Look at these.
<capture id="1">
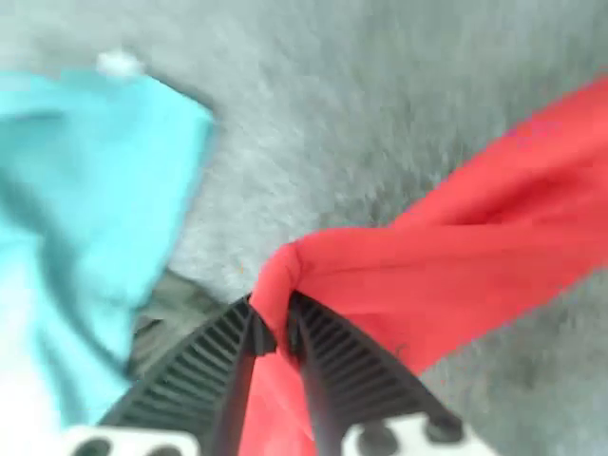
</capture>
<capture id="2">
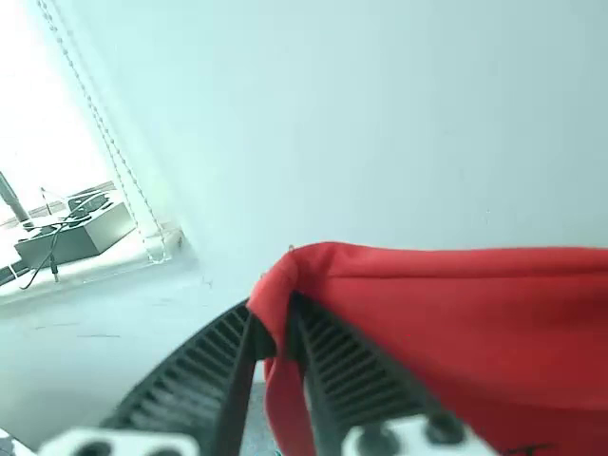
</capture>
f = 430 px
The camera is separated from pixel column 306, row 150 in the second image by forty-nine centimetres.
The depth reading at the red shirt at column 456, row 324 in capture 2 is fourteen centimetres.
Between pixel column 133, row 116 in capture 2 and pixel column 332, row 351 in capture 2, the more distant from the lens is pixel column 133, row 116 in capture 2.
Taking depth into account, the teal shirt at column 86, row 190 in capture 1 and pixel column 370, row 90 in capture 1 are eighteen centimetres apart.
